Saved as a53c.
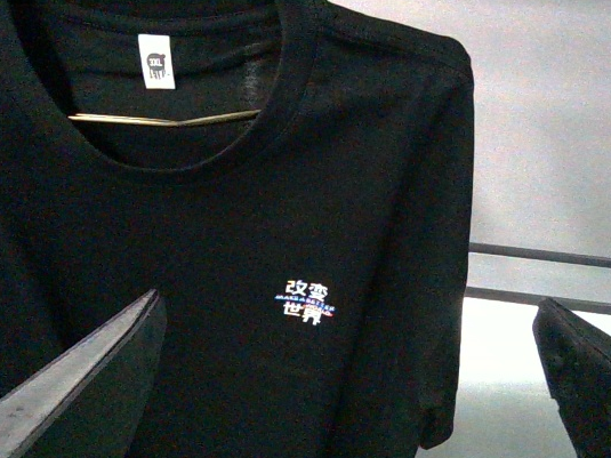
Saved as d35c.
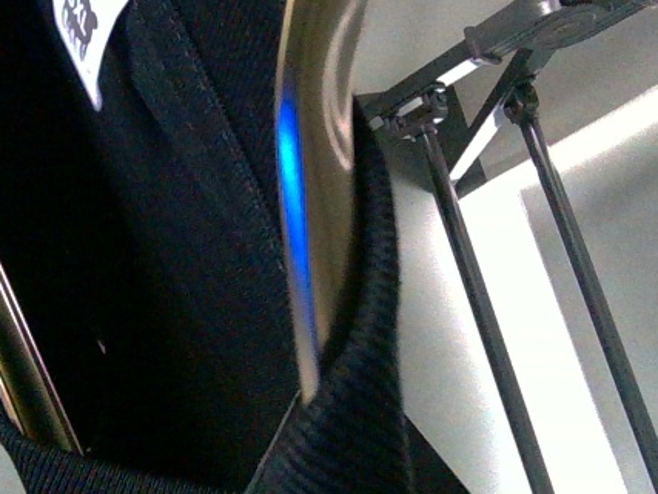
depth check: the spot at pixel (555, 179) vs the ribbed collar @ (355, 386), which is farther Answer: the spot at pixel (555, 179)
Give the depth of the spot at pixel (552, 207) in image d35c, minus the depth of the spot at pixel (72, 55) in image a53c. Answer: 60.6 centimetres
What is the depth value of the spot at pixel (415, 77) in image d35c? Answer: approximately 82.0 centimetres
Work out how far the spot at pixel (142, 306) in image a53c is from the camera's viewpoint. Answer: approximately 9.1 centimetres
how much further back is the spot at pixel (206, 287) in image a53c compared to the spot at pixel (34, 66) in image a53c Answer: approximately 6.9 centimetres
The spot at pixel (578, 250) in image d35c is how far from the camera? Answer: approximately 85.7 centimetres
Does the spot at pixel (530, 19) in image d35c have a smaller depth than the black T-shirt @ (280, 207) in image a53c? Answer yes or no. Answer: no
